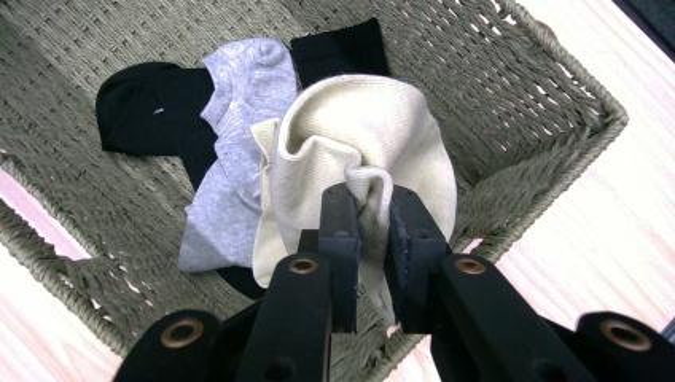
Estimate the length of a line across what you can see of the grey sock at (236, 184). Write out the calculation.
Physical size ≈ 17.3 cm
Opposite edges: (226, 265), (255, 39)
Apparent size = √((255 − 226)² + (265 − 39)²) = 228 px
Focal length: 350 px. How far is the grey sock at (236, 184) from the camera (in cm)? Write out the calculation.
Depth = focal length × physical size ÷ apparent size = 350 × 17.3 ÷ 228 = 26.6 cm
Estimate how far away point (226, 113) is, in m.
0.26
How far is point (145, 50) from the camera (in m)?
0.28
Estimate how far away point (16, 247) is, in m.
0.16
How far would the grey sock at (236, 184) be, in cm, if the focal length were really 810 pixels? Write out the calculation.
Depth = focal length × physical size ÷ apparent size = 810 × 17.3 ÷ 228 = 61.5 cm
